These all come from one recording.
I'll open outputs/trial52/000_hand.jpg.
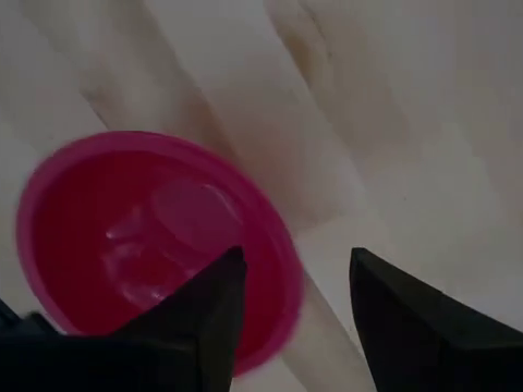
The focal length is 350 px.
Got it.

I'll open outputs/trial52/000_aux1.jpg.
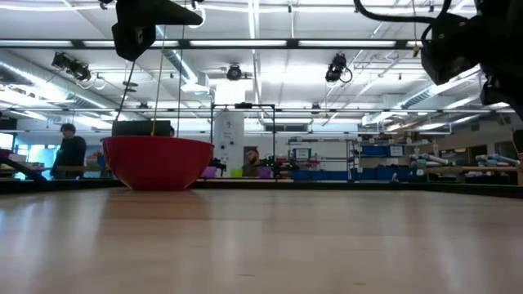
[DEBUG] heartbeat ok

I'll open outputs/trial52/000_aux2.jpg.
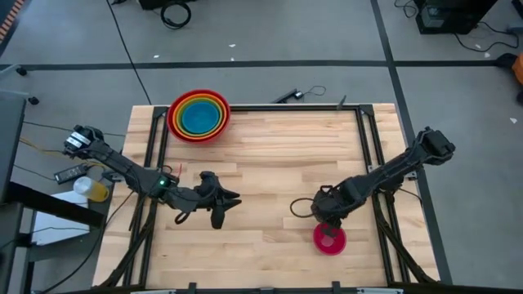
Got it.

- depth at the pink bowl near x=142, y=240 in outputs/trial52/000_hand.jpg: 16.0 centimetres
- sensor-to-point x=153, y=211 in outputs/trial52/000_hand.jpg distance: 15.5 centimetres
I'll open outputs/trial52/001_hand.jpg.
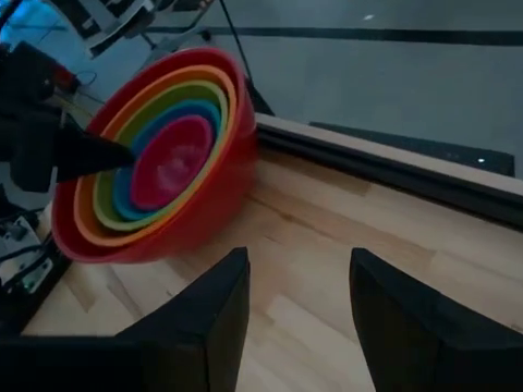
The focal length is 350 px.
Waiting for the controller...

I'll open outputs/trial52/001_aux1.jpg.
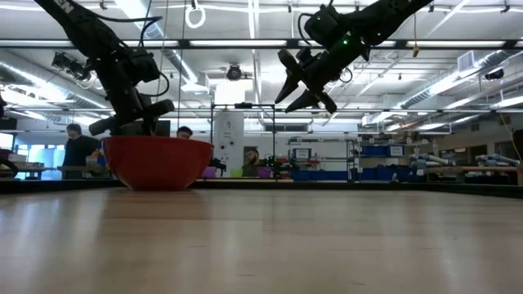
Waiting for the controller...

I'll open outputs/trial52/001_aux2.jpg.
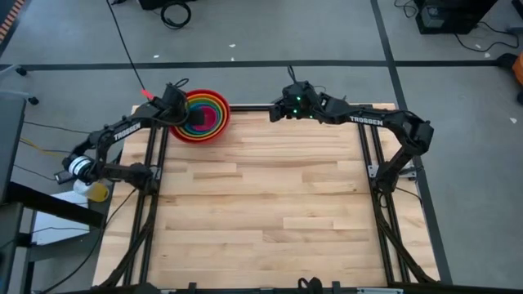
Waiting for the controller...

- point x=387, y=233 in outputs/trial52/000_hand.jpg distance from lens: 16.5 centimetres
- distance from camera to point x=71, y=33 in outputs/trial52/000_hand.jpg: 15.4 centimetres
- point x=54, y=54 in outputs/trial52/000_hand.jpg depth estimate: 16.0 centimetres
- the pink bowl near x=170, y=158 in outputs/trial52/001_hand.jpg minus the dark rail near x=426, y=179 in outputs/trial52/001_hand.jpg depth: 13.8 centimetres
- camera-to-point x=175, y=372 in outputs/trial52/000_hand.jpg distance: 4.4 centimetres
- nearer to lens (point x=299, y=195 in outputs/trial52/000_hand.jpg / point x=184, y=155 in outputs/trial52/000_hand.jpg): Point x=184, y=155 in outputs/trial52/000_hand.jpg
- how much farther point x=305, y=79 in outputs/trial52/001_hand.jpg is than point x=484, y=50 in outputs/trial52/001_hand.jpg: 44.5 centimetres
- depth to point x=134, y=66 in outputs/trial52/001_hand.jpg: 280.8 centimetres
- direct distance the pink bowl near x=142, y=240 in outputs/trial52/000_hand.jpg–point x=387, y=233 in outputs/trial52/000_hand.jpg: 11.3 centimetres
